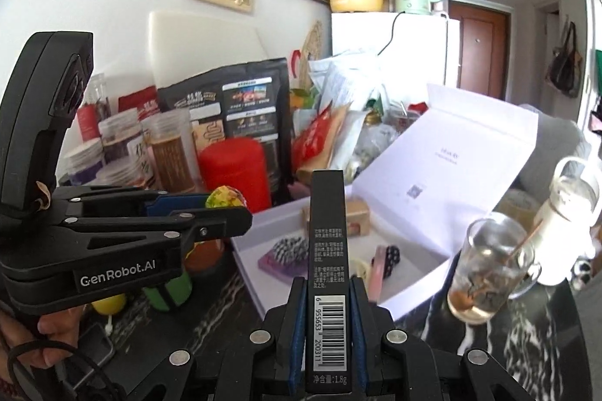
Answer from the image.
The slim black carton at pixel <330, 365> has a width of 17 mm.
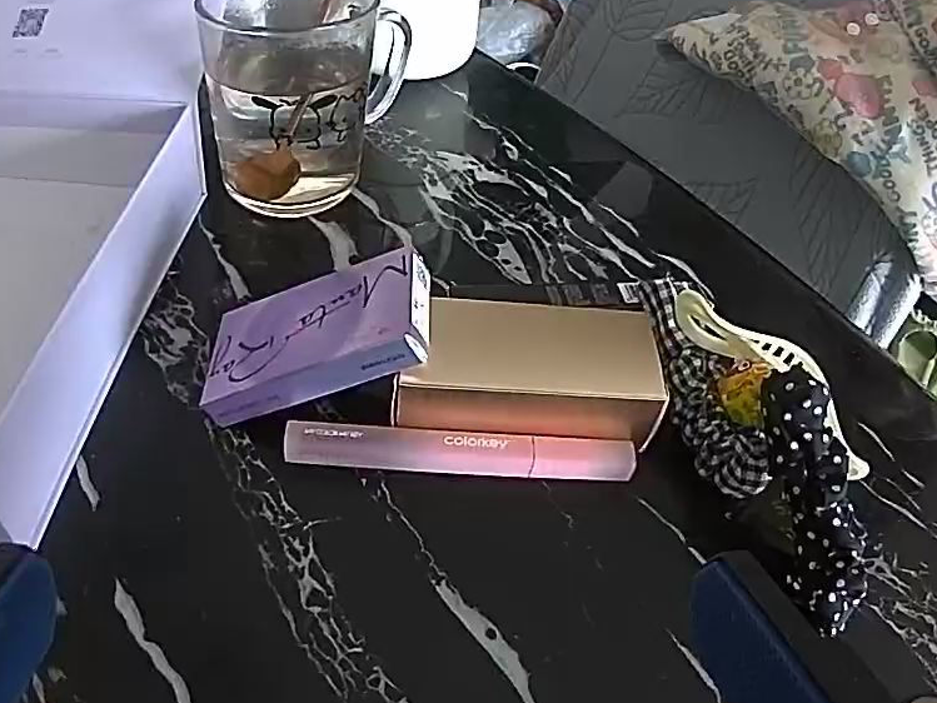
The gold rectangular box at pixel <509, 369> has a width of 50 mm.
